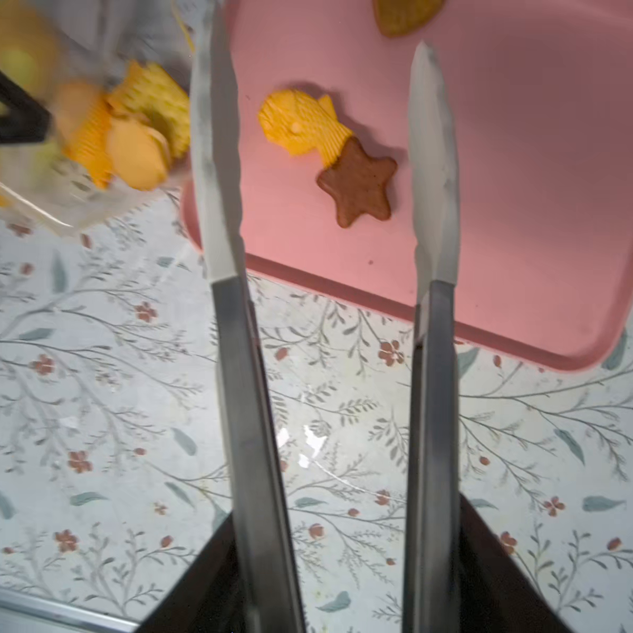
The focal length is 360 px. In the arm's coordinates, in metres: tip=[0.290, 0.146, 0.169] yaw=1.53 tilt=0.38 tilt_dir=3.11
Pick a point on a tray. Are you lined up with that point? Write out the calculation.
Tray: at (553, 164)
Spot straight below the gripper: (361, 367)
Gap right in the image ≈ 0.128 m
Gap up in the image ≈ 0.131 m
Image right, in the arm's axes = (cos(yaw), sin(yaw)) = (cos(1.53), sin(1.53)) = (0.041, 0.999)
Image up, in the arm's axes = (-sin(yaw), cos(yaw)) = (-0.999, 0.041)
Move = gap right * image right + gap up * image up = 0.128 * (0.041, 0.999) + 0.131 * (-0.999, 0.041) = (-0.126, 0.133) m
New position = tip + move = (0.290, 0.146) + (-0.126, 0.133) = (0.164, 0.279) m
Length of the move = sqrt((-0.126)^2 + 0.133^2) = 0.183 m
Lined up (within 0.02 m)? 0.183 >= 0.02, so no
